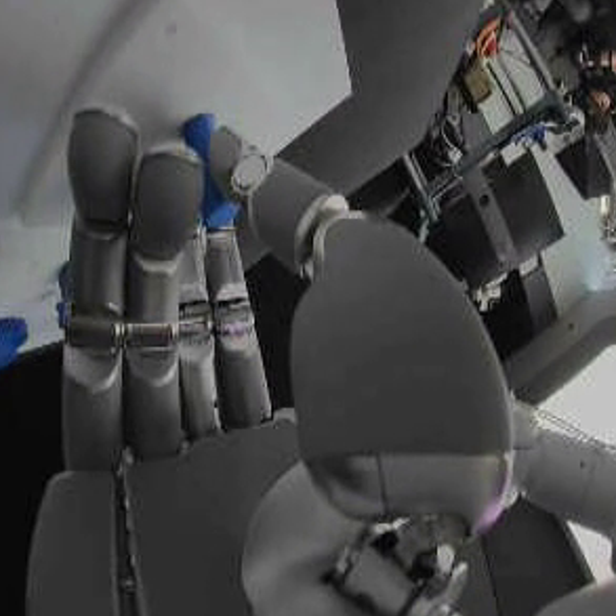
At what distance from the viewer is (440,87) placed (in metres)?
0.285

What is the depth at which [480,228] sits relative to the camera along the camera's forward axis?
0.987m

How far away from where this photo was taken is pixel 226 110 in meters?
0.122

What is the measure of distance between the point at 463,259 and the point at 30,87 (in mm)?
1293

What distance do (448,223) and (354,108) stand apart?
1051 mm

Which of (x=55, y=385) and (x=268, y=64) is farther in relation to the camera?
(x=55, y=385)

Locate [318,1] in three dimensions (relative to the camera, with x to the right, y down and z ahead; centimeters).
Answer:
(0.8, -10.4, 9.1)

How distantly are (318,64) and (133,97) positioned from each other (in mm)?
102

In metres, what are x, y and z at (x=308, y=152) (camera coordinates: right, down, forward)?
(0.002, -0.119, 0.255)

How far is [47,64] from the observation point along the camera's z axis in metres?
0.046

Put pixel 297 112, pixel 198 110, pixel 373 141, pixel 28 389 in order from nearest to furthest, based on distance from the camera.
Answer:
pixel 198 110
pixel 297 112
pixel 373 141
pixel 28 389

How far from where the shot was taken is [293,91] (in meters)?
0.144

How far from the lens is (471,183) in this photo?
940mm

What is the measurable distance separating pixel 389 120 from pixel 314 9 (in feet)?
0.779

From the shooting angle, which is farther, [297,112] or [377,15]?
[297,112]

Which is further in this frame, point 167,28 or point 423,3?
point 423,3

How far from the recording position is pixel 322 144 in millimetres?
255

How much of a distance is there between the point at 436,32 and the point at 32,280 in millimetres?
331

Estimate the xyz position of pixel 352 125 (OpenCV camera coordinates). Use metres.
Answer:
(0.047, -0.141, 0.250)

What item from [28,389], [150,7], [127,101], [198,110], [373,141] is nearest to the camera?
[150,7]

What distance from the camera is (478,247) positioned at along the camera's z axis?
102.6 cm

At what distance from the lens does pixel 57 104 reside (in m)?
0.059
